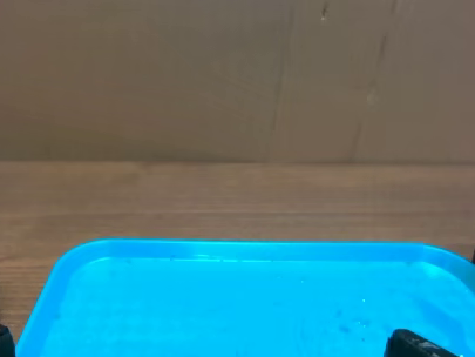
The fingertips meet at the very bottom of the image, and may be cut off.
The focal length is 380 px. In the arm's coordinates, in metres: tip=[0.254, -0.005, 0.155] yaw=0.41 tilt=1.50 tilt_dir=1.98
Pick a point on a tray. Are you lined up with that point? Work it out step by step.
Tray: pixel (232, 328)
Going straight down, the gripper lands: below the picture
Error right in the picture ≈ 0.035 m
Error up in the picture ≈ 0.157 m
Picture right, in the arm's axes = (cos(yaw), sin(yaw)) = (cos(0.41), sin(0.41)) = (0.917, 0.399)
Picture up, in the arm's axes = (-sin(yaw), cos(yaw)) = (-0.399, 0.917)
Move = error right * picture right + error up * picture up = 0.035 * (0.917, 0.399) + 0.157 * (-0.399, 0.917) = (-0.031, 0.158) m
Goal = tip + move = (0.254, -0.005) + (-0.031, 0.158) = (0.223, 0.153) m
Length of the move = sqrt((-0.031)^2 + 0.158^2) = 0.161 m
Lined up (within 0.02 m)? 0.161 >= 0.02, so no
